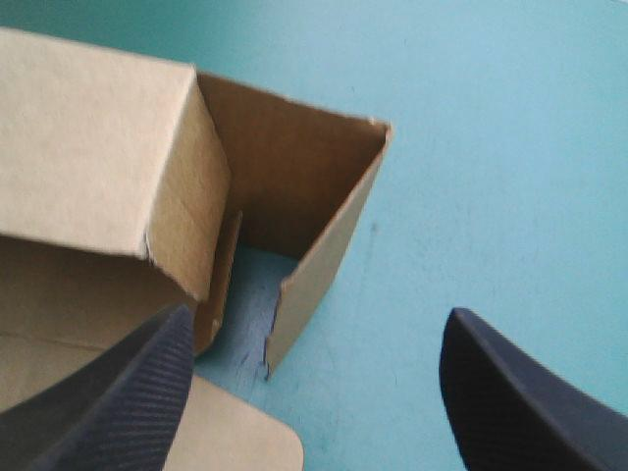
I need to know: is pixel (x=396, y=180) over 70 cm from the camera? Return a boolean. False
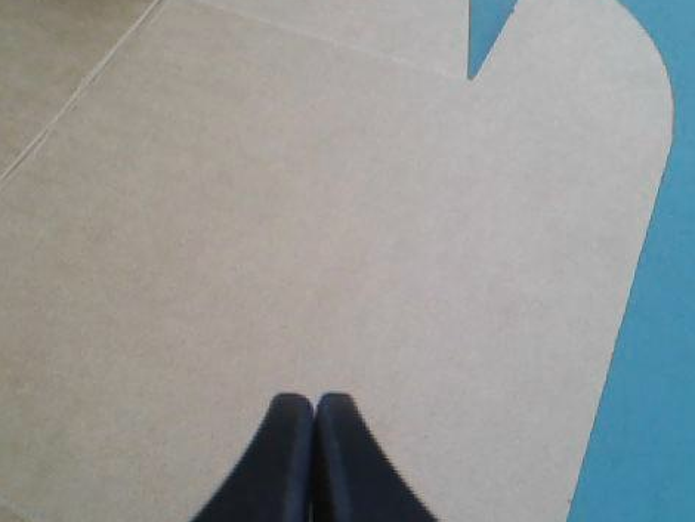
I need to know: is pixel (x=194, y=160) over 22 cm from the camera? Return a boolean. True
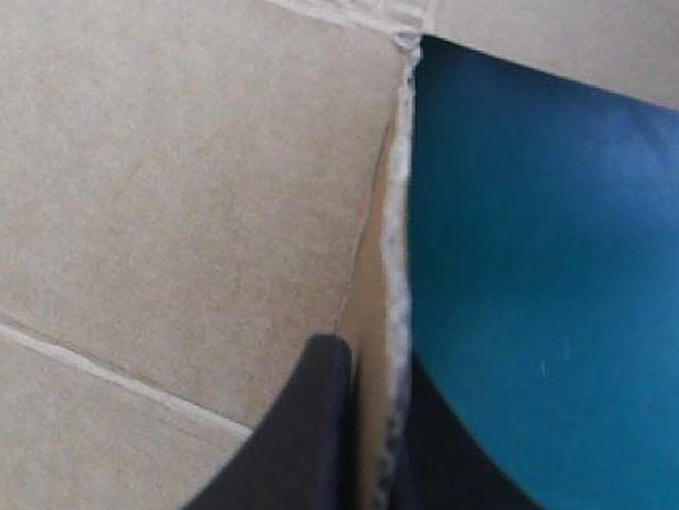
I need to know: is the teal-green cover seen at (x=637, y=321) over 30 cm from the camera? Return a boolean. False
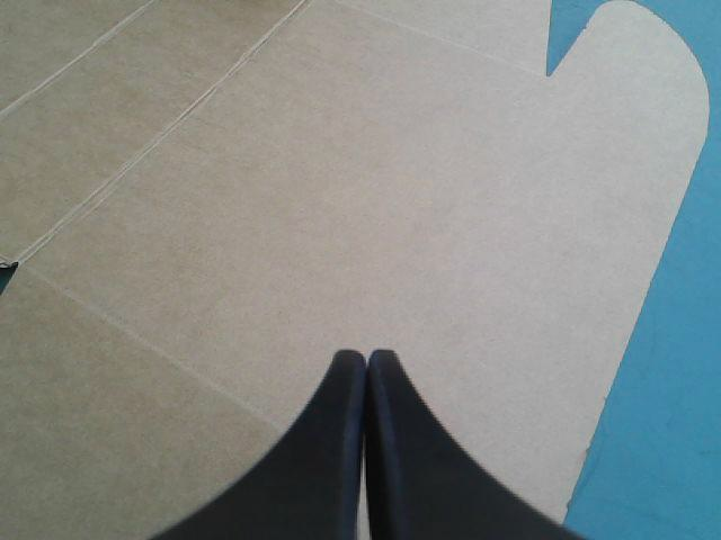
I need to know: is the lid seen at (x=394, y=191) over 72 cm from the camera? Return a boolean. False
